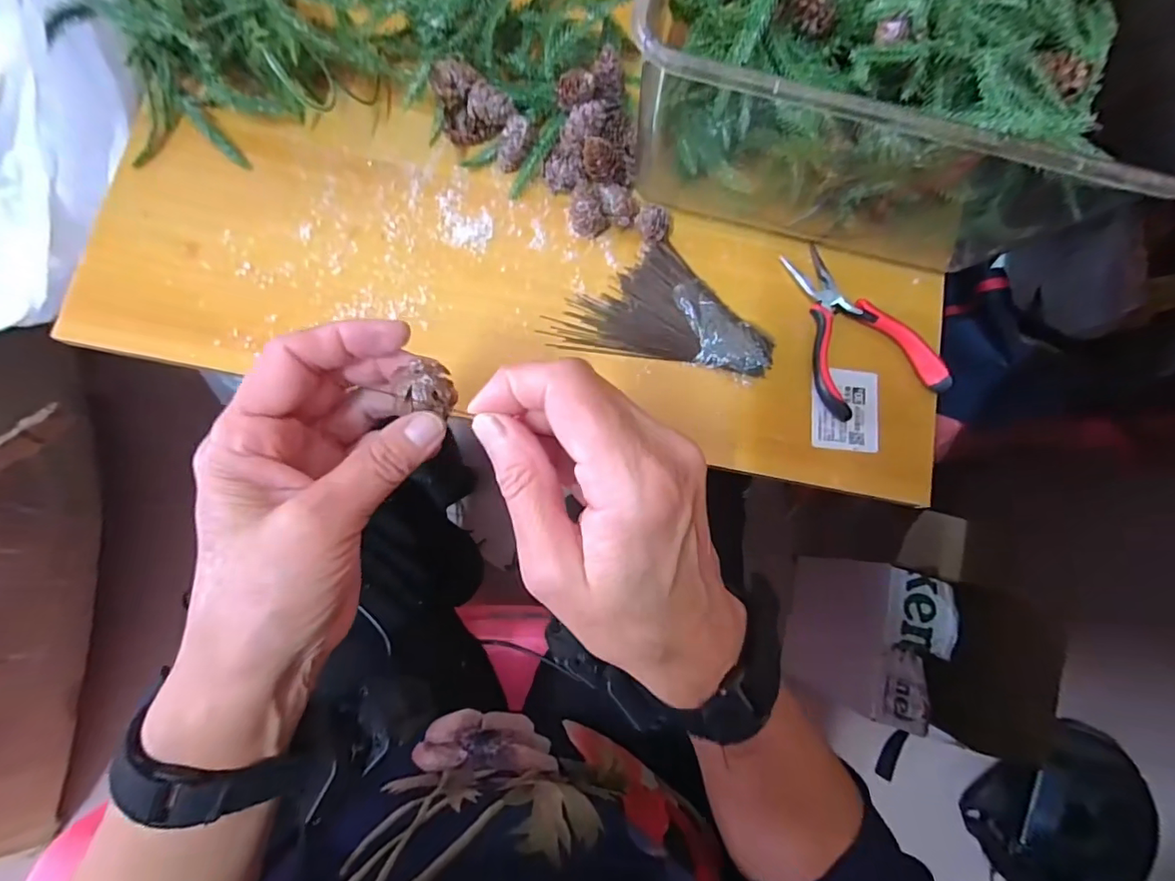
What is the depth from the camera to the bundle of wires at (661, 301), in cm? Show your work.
Edges: (553, 322), (773, 356)
True size parallel to the image plane: about 15.7 cm
Apparent size = sqrt((773 - 553)^2 + (356 - 322)^2) = 223 px
Focal length: about 520 px
Depth = focal length * true size / apparent size = 520 * 15.7 / 223 = 36.6 cm
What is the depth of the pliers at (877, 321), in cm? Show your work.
Edges: (790, 261), (841, 422)
True size parallel to the image plane: about 12.1 cm
Apparent size = sqrt((841 - 790)^2 + (422 - 261)^2) = 169 px
Depth = focal length * true size / apparent size = 520 * 12.1 / 169 = 37.2 cm
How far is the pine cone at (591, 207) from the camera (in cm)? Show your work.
Edges: (589, 183), (589, 239)
True size parallel to the image plane: about 4.0 cm
Apparent size = 239 - 183 = 56 px
Depth = focal length * true size / apparent size = 520 * 4.0 / 56 = 37.1 cm
